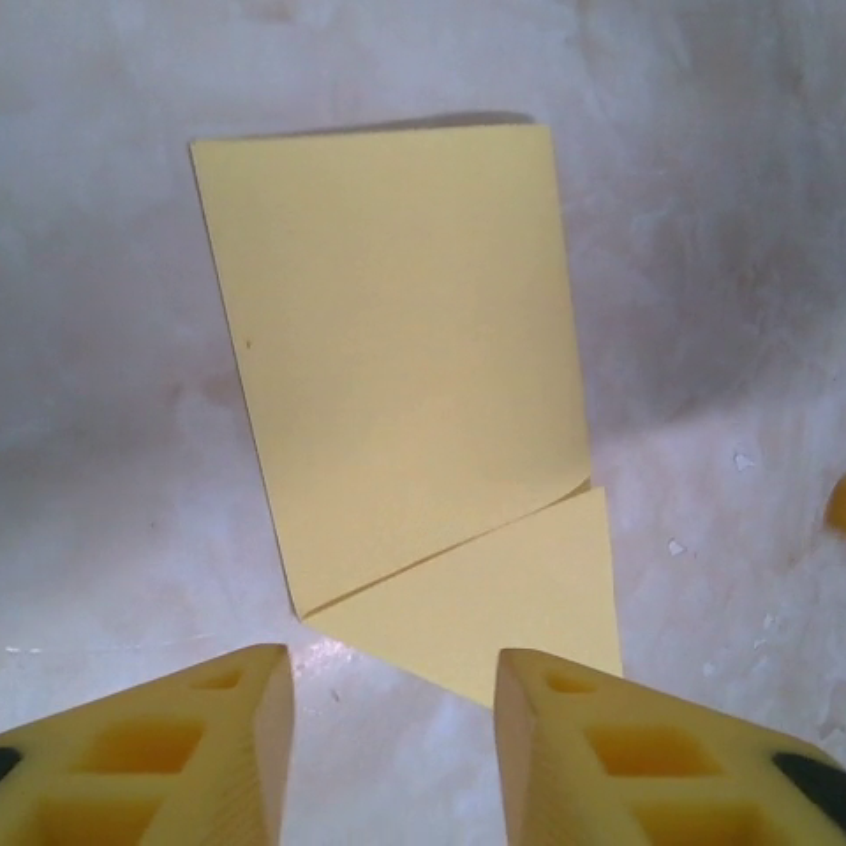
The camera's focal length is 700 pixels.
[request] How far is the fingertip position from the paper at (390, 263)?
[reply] approx. 9.7 centimeters
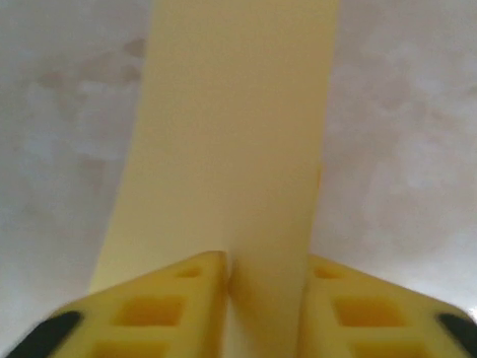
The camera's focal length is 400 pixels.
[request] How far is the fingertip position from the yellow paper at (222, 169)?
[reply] approx. 5.6 centimeters
